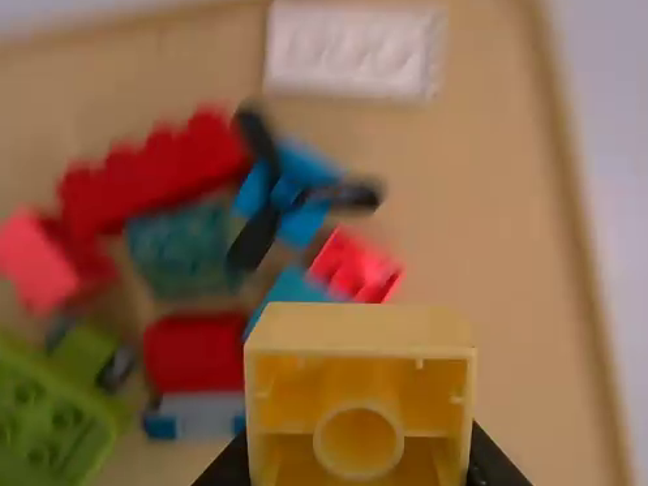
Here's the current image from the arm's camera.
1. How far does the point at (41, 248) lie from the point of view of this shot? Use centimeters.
18.1 cm.
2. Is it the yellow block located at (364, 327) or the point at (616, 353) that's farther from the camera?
The point at (616, 353).
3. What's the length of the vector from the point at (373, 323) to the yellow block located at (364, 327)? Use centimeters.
0.2 cm.
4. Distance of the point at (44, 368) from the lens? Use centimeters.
17.3 cm.
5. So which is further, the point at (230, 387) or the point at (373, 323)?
The point at (230, 387).
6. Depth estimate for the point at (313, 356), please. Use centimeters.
7.3 cm.
